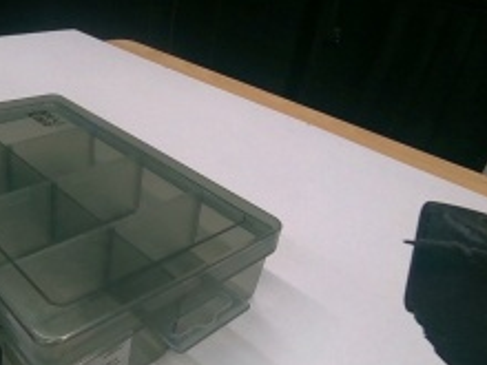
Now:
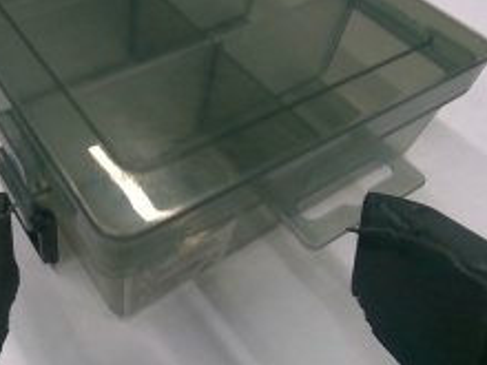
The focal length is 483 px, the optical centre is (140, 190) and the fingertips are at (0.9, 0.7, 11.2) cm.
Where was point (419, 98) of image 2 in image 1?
[243, 252]
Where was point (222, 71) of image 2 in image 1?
[116, 246]
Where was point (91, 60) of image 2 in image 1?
[26, 242]
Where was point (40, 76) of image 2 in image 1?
out of view
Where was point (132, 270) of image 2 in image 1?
out of view
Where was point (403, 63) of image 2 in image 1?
[232, 232]
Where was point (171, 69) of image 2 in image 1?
[81, 245]
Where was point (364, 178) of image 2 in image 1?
[213, 308]
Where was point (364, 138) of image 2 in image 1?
[209, 280]
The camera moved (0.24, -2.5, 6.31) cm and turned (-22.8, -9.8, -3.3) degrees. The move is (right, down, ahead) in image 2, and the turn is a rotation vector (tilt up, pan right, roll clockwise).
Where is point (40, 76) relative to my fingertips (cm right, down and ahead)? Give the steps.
Same point in image 1: out of view, so can't triangulate
Estimated depth ≈ 12.4 cm
Right of the camera = (x - centre x) * depth / focal length = (40 - 140) * 12.4 / 483 = -2.6 cm
Down from the camera = (y - centre y) * depth / focal length = (76 - 190) * 12.4 / 483 = -2.9 cm
Offset = (right, down, depth) - fingertips = (-2.6, -2.9, 12.4) - (0.9, 0.7, 11.2) = (-3.5, -3.6, 1.2) cm
Between the fingers? no
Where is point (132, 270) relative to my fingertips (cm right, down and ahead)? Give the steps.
Same point in image 1: out of view, so can't triangulate
Estimated depth ≈ 10.6 cm
Right of the camera = (x - centre x) * depth / focal length = (132 - 140) * 10.6 / 483 = -0.2 cm
Down from the camera = (y - centre y) * depth / focal length = (270 - 190) * 10.6 / 483 = 1.8 cm
Offset = (right, down, depth) - fingertips = (-0.2, 1.8, 10.6) - (0.9, 0.7, 11.2) = (-1.1, 1.1, -0.6) cm
Between the fingers? yes
